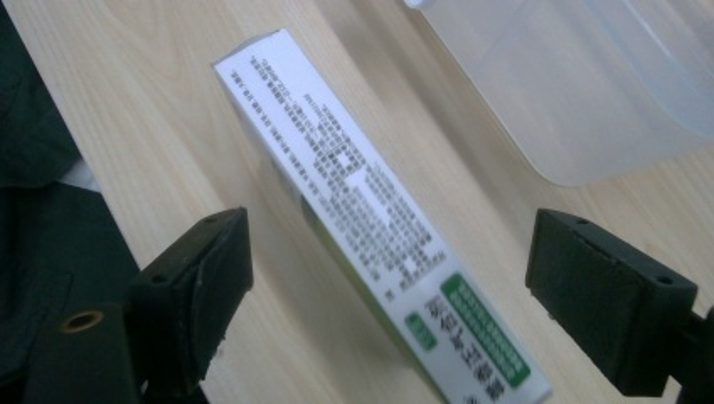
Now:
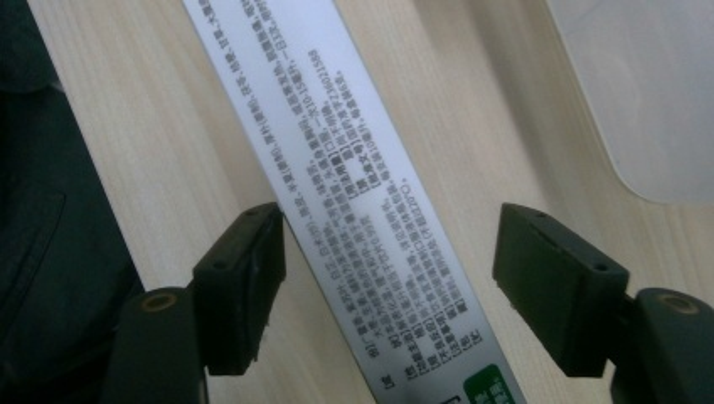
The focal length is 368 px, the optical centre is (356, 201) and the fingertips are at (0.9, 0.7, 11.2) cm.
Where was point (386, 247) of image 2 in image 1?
[372, 204]
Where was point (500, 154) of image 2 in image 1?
[446, 168]
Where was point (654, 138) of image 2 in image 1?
[553, 138]
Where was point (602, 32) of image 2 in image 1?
[497, 72]
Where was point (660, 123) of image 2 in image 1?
[554, 127]
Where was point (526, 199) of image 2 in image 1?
[473, 200]
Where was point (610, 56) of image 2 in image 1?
[507, 87]
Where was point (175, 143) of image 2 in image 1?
[187, 200]
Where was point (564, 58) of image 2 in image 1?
[477, 94]
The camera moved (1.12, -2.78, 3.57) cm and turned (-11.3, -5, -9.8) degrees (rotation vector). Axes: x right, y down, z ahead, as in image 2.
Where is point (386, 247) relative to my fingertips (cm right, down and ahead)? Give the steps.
Match in image 1: (372, 204)
Lens distortion: small
Without the rotation = (372, 204) rotated by (11.3, 5, 9.8) degrees = (410, 136)
Shift in y = 136 - 247 = -111 px
Pixels from centre = 136 - 201 = -65 px
Depth = (focal length * move down - pixels from centre * move ahead) / shift = (368 * (-2.78) - (-65) * 3.57) / (-111) = (-1023.04 - (-232.05)) / (-111) = -790.99 / (-111) = 7.1 cm
Right of the camera = (x - centre x) * depth / focal length = (386 - 356) * 7.1 / 368 = 0.6 cm
Down from the camera = (y - centre y) * depth / focal length = (247 - 201) * 7.1 / 368 = 0.9 cm
From the fingertips = (right, down, depth) - fingertips = (0.6, 0.9, 7.1) - (0.9, 0.7, 11.2) = (-0.3, 0.2, -4.1) cm
Between the fingers? maybe
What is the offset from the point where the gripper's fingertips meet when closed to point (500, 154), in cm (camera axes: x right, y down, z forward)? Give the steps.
Match in image 1: (446, 168)
Lens distortion: small
Without the rotation = (446, 168) rotated by (11.3, 5, 9.8) degrees = (496, 111)
Shift in y = 111 - 154 = -43 px
Pixels from centre = 111 - 201 = -90 px
Depth = (focal length * move down - pixels from centre * move ahead) / shift = (368 * (-2.78) - (-90) * 3.57) / (-43) = (-1023.04 - (-321.3)) / (-43) = -701.74 / (-43) = 16.3 cm
Right of the camera = (x - centre x) * depth / focal length = (500 - 356) * 16.3 / 368 = 6.4 cm
Down from the camera = (y - centre y) * depth / focal length = (154 - 201) * 16.3 / 368 = -2.1 cm
From the fingertips = (right, down, depth) - fingertips = (6.4, -2.1, 16.3) - (0.9, 0.7, 11.2) = (5.5, -2.8, 5.1) cm
Between the fingers? no
